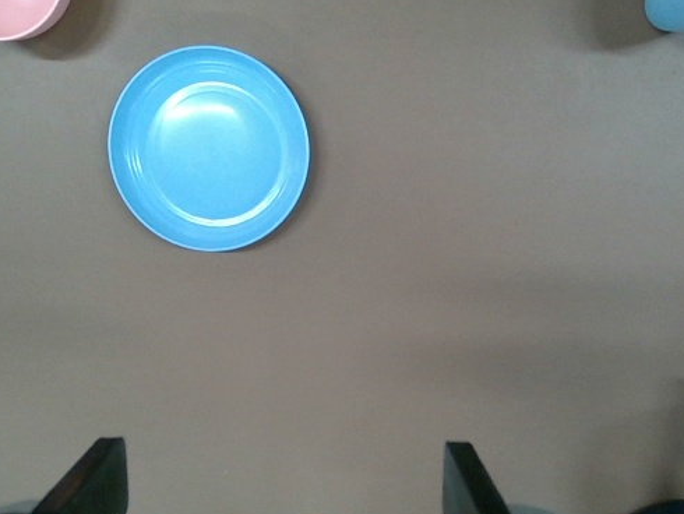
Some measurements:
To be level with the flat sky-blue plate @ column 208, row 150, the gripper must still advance 0.401 m.
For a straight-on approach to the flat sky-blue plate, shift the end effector 0.104 m to the left and 0.123 m up.
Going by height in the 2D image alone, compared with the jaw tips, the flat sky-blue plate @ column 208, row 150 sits higher.
